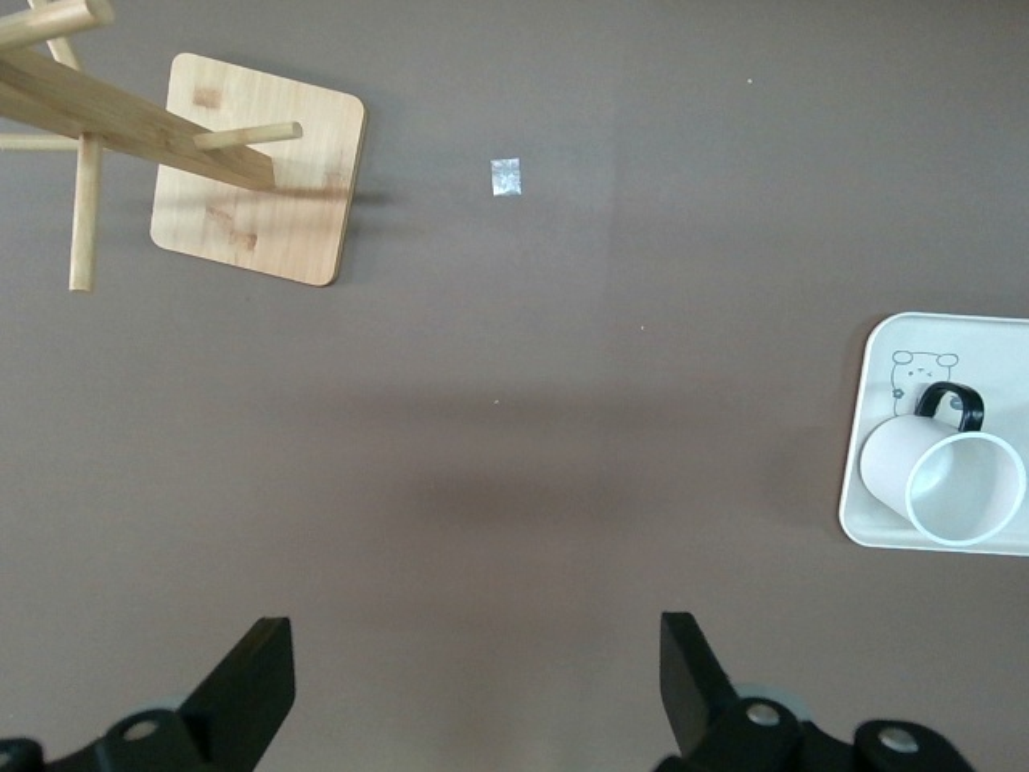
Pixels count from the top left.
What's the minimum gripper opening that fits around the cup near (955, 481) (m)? Something like 0.092 metres.
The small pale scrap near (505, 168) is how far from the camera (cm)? Maybe 52.8 centimetres.
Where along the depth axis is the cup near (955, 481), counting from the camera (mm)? Looks like 563 millimetres.
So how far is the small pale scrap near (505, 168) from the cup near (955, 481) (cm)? I'd say 49.3 centimetres.
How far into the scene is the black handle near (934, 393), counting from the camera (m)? 0.540 metres, roughly.
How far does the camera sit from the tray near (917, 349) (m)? About 0.553 metres from the camera.
